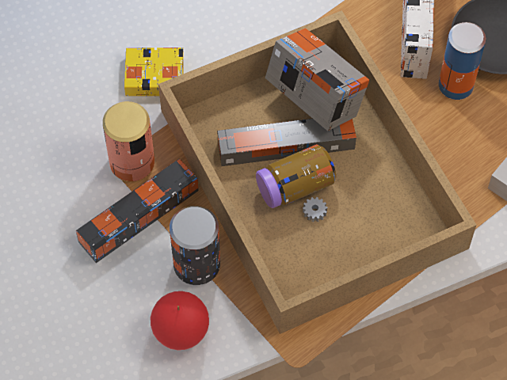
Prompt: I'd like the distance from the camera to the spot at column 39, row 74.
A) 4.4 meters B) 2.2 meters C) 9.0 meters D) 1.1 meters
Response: B) 2.2 meters

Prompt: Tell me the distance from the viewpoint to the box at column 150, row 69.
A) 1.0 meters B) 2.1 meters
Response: B) 2.1 meters

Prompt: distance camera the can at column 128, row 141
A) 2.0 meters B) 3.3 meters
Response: A) 2.0 meters

